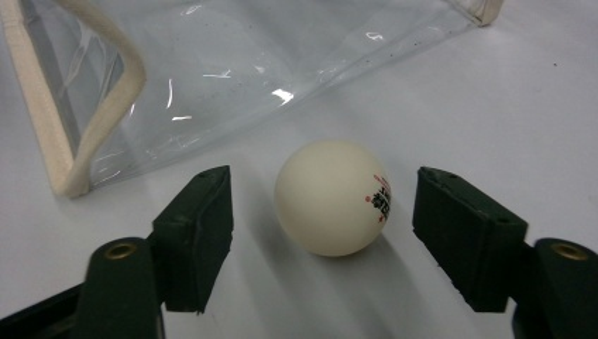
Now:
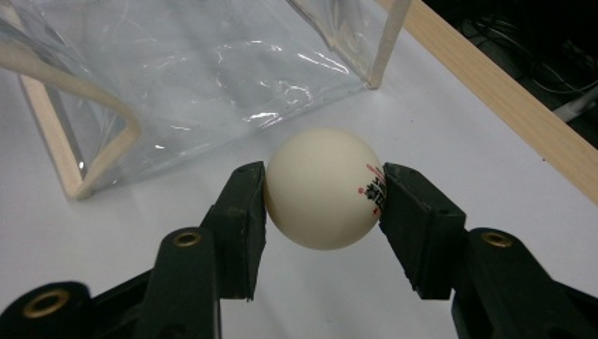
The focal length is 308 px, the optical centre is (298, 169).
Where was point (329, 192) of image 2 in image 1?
moved
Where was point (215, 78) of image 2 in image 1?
[259, 27]
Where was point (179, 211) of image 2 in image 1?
hidden
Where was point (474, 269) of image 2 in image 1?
on the gripper
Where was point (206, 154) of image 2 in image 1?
[253, 126]
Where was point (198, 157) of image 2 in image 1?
[241, 130]
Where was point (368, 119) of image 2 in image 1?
[487, 66]
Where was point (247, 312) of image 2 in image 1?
out of view
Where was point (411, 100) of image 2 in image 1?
[546, 37]
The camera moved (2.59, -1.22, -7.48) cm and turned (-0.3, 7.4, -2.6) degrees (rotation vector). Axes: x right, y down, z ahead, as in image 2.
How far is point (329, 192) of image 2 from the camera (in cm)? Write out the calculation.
Same point in image 1: it moved, so can't triangulate
Depth ~ 7.7 cm
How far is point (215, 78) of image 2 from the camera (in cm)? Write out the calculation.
Same point in image 1: (259, 27)
Lens distortion: small
Corrected for the turn = (259, 27) rotated by (0.3, -7.4, 2.6) degrees = (224, 19)
Disparity in y = 19 - 78 = -59 px
Pixels from centre = 19 - 169 = -150 px
Depth = (focal length * move down - pixels from centre * move ahead) / disparity = (308 * (-1.22) - (-150) * (-7.48)) / (-59) = (-375.76 - 1122) / (-59) = -1497.76 / (-59) = 25.4 cm
